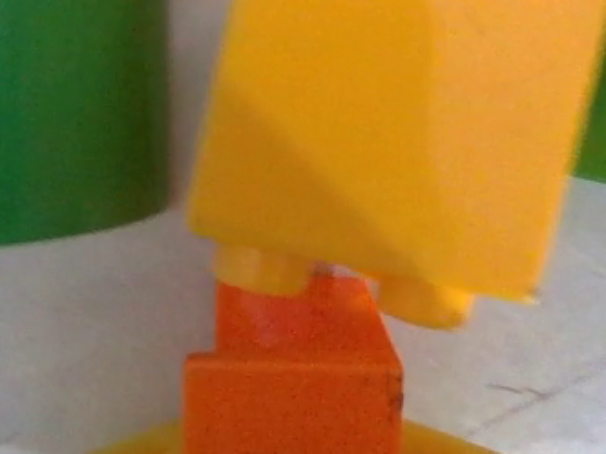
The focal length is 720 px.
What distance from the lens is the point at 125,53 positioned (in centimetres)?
7.6

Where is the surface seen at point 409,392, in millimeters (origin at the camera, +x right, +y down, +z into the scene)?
(14, 22, 97)

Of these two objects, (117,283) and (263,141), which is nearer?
(263,141)

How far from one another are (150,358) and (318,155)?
0.046 metres

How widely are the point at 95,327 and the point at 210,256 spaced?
18mm

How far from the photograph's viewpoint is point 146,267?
0.301 feet

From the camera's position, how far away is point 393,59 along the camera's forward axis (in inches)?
2.32

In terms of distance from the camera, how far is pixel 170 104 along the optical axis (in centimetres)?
8.9

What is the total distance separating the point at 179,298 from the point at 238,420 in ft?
0.108

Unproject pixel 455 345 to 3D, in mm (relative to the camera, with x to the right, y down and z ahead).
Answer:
(20, 16, 97)

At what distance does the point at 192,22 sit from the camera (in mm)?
87

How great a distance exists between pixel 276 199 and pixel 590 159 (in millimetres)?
35

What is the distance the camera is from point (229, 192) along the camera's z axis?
2.36 inches

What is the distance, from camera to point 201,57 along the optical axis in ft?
0.289

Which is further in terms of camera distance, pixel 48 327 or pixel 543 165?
pixel 48 327

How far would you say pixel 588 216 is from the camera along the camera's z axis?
0.095 m

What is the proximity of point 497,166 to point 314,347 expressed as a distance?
0.076 ft

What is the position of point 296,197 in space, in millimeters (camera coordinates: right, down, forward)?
(-1, -3, 60)

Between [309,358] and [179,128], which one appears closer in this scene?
[309,358]

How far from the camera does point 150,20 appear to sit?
3.18 inches
